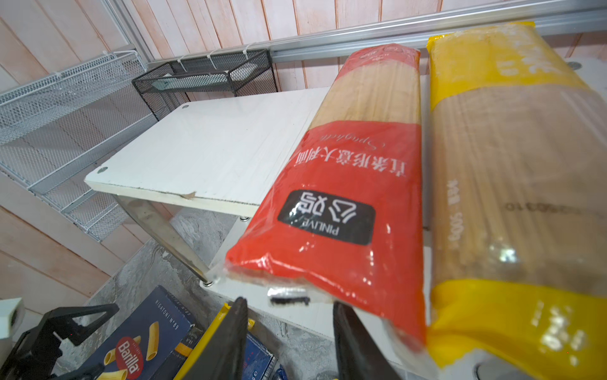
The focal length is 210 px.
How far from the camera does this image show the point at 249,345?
1.225 feet

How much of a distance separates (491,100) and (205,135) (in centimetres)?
26.4

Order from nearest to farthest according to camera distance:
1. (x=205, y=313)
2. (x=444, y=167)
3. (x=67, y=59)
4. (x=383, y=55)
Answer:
(x=444, y=167) → (x=383, y=55) → (x=205, y=313) → (x=67, y=59)

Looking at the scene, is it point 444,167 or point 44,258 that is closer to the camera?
point 444,167

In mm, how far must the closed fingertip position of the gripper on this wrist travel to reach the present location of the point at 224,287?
386

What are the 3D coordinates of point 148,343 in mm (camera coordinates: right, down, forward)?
(-256, 269, 388)

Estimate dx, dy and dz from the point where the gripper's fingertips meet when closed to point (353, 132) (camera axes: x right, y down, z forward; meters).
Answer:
(0.041, -0.082, 0.036)

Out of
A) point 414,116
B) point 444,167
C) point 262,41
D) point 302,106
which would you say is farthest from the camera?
point 262,41

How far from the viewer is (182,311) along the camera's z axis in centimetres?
41.6

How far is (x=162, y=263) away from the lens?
1.962 ft

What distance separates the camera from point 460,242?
80 millimetres

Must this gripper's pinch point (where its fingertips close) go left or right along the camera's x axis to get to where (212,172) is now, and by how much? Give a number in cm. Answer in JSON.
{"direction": "left", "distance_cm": 7.1}

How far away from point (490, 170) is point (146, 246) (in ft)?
2.615

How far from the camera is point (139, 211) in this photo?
30.8 centimetres

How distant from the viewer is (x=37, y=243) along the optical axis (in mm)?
527

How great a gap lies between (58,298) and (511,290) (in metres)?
0.898

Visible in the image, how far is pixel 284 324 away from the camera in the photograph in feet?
1.363

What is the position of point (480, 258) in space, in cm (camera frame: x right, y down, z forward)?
(6.5, 2.3, 7.2)

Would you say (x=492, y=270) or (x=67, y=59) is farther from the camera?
(x=67, y=59)

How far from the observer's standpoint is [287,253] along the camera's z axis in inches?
3.26

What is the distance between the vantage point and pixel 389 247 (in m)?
0.081

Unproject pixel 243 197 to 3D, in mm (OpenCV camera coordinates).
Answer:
(-35, 8, 164)

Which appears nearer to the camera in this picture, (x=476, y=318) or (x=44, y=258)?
(x=476, y=318)

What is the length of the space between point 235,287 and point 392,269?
16.07 inches

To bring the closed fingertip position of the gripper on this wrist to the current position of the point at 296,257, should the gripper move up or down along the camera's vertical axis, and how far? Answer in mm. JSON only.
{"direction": "up", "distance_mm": 25}

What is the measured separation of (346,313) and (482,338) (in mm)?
40

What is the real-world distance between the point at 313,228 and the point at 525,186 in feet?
0.275
